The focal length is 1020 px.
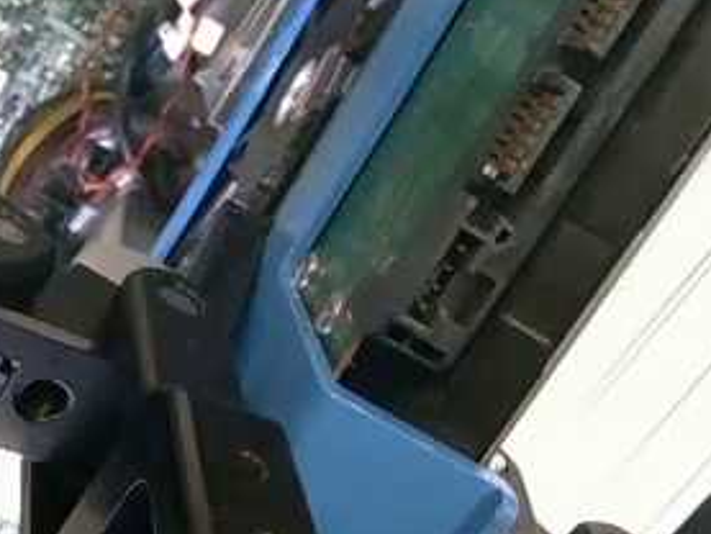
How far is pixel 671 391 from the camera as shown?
0.590 m

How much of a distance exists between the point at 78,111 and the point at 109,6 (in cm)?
7.1

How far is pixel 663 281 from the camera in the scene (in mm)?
558

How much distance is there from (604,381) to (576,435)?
0.036 m

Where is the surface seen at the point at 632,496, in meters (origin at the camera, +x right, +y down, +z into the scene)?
(0.164, 0.138, 0.615)

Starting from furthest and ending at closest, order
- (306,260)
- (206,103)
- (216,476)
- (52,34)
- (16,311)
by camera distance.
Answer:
1. (52,34)
2. (206,103)
3. (306,260)
4. (16,311)
5. (216,476)

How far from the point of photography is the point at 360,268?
12.7 cm

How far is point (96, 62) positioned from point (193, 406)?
336 millimetres

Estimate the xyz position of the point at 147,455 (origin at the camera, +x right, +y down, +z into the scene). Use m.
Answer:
(-0.019, 0.018, 0.093)

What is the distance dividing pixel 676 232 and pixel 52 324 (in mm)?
481

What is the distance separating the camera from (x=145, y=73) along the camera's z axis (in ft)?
1.300

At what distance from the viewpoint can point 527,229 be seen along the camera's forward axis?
11.9 centimetres

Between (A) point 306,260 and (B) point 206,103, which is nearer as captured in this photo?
(A) point 306,260

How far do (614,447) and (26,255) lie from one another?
533mm

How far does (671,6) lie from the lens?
0.377 ft

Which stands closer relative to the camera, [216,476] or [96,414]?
[216,476]

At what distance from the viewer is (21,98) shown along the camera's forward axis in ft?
1.428

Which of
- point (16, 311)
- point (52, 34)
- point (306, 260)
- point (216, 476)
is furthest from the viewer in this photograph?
point (52, 34)

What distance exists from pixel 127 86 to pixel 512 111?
30.0cm

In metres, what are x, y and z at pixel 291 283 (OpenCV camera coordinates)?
(-0.009, 0.002, 0.133)

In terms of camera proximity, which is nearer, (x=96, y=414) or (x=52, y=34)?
(x=96, y=414)

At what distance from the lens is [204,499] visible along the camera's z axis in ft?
0.274

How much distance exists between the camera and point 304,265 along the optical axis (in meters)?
0.136
